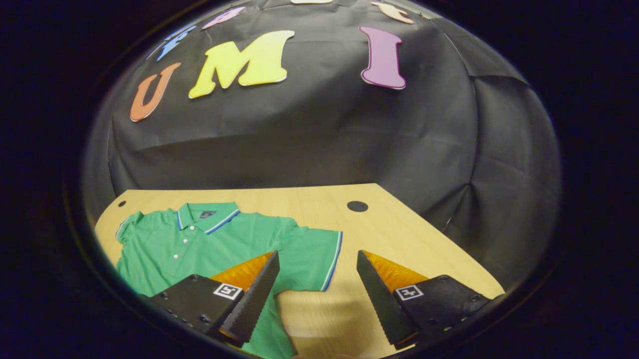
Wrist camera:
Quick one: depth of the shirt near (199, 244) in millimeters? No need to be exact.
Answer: about 189 mm
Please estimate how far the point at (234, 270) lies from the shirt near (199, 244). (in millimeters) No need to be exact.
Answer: about 180 mm
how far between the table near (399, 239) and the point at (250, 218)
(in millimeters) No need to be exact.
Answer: about 262 mm
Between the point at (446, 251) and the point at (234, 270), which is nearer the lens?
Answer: the point at (234, 270)
